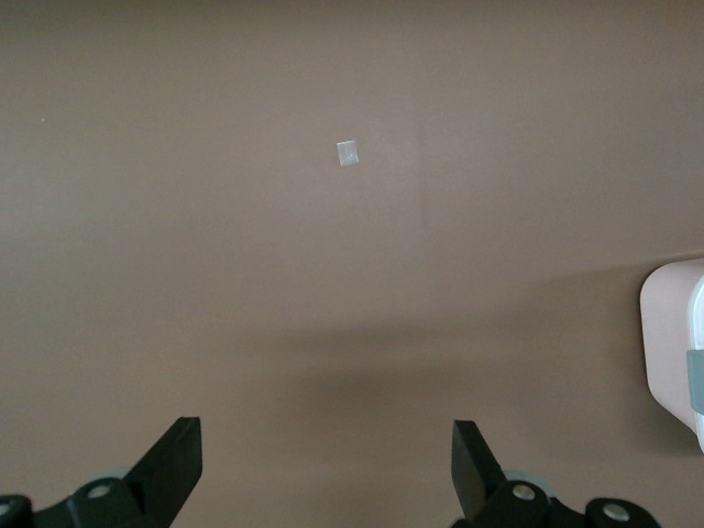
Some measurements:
**What's the range from the camera to the spot at x=283, y=30? Use inches.**
19.5 inches.

**I need to know: is the spot at x=330, y=273 over 30 inches from the camera? (Y/N)**
N.

**Is the box @ x=664, y=342 more distant from the camera than 11 inches? (Y/N)**
Y.

**How far off is the spot at x=124, y=26 from whoever took this picture? Use inches.**
19.7 inches.

**How far is the spot at x=352, y=451 from me, looking through this camera? Use inches.**
22.2 inches.

**What's the distance to the spot at x=433, y=475 from the camera position? Use inches.**
22.0 inches.

**How far does the camera sit from the spot at x=443, y=127? Use inches.**
19.7 inches.

